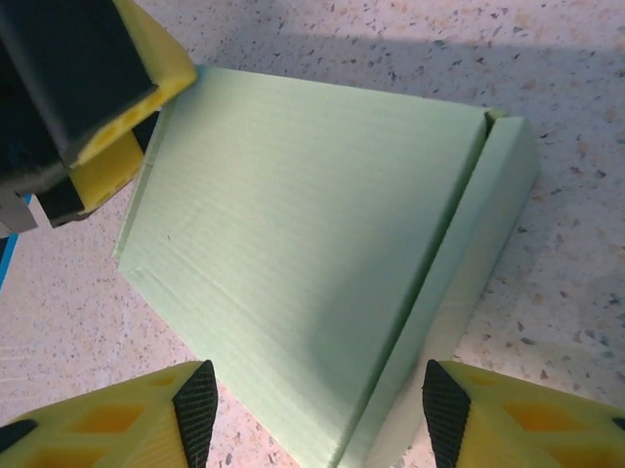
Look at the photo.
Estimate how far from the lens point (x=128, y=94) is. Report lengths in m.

0.122 m

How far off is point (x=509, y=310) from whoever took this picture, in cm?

11.4 cm

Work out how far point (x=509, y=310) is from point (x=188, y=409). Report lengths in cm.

9.2 cm

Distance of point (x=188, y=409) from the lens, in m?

0.076 m

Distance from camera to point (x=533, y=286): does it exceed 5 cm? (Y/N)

Y

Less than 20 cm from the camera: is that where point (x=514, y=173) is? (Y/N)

Y

